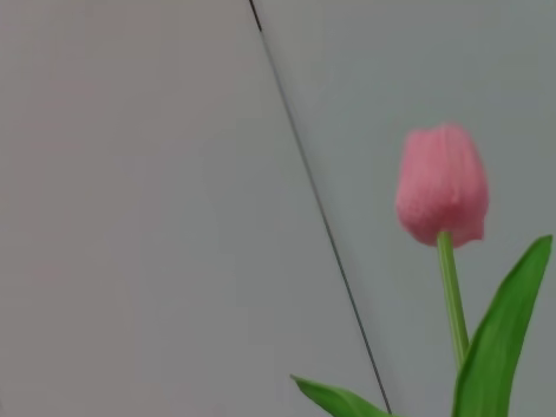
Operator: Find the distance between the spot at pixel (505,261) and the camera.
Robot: The spot at pixel (505,261) sits about 0.555 metres away.
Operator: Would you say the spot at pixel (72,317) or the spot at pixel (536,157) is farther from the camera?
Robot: The spot at pixel (72,317), by depth.
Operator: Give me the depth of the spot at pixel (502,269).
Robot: Maybe 0.558 metres.
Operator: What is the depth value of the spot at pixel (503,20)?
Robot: Looks like 0.541 metres.
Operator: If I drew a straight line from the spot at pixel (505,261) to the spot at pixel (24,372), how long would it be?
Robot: roughly 0.391 metres
